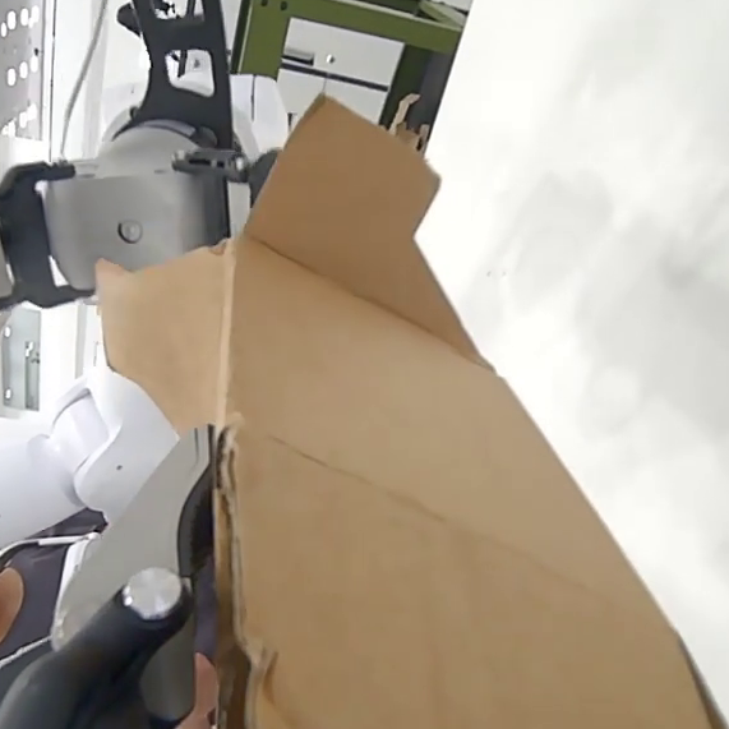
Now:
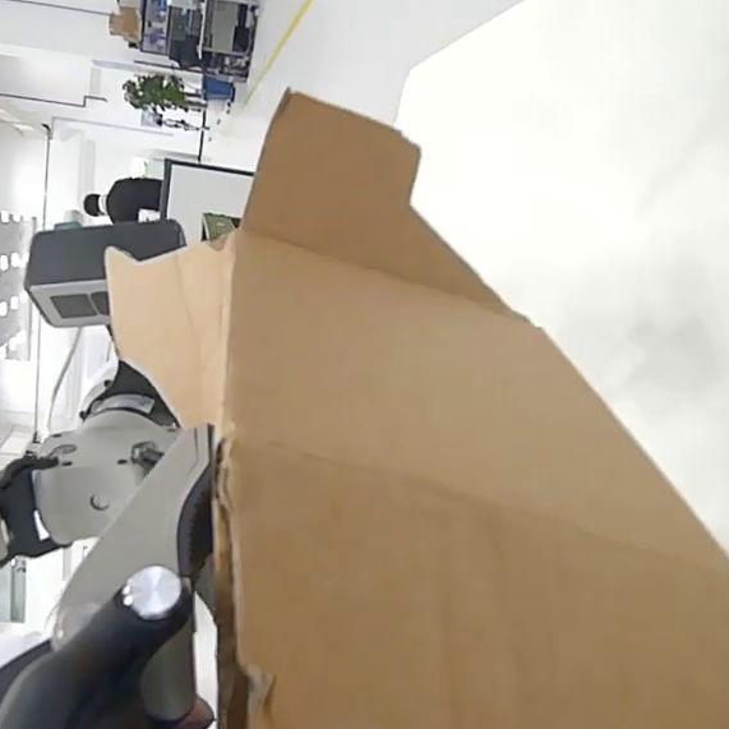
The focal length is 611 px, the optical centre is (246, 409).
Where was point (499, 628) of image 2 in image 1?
moved
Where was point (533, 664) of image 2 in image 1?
moved
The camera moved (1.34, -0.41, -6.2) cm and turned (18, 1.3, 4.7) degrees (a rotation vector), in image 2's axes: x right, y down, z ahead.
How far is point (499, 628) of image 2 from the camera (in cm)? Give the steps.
In image 1: it moved, so can't triangulate
Estimated depth: about 7.3 cm
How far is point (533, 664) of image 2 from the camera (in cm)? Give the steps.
In image 1: it moved, so can't triangulate
Estimated depth: about 7.1 cm
